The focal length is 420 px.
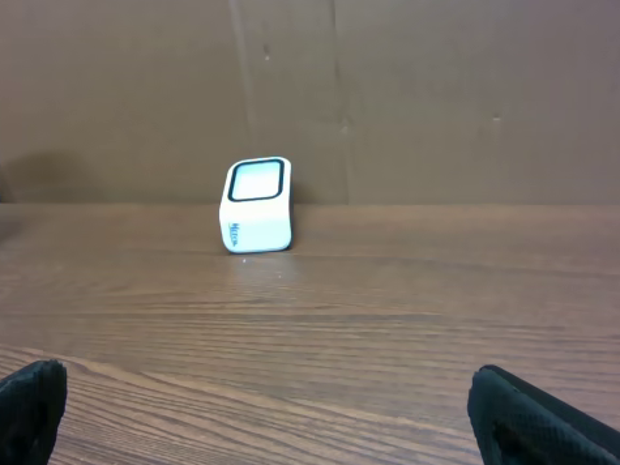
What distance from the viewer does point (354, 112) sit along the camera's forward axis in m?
0.593

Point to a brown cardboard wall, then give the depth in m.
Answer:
(379, 86), 0.568 m

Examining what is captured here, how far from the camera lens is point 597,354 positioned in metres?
0.341

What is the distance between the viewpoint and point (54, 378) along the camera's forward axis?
0.286 ft

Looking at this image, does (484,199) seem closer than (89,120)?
Yes

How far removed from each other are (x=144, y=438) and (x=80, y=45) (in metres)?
0.645

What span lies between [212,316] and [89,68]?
0.523 meters

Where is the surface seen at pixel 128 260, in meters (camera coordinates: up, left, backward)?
(-0.039, 0.250, -0.563)

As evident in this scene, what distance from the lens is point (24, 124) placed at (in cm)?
78.4

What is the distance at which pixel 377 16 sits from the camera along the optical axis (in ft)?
1.736

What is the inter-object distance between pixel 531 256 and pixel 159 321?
1.305ft

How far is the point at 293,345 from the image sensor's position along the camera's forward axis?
0.380 metres

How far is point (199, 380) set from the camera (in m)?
0.349

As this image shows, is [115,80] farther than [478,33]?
Yes

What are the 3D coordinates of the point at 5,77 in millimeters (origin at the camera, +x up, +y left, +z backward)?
(294, 576, -743)

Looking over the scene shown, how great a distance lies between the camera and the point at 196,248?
1.883ft

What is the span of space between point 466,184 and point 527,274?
0.189 meters

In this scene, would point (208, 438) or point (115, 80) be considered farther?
point (115, 80)
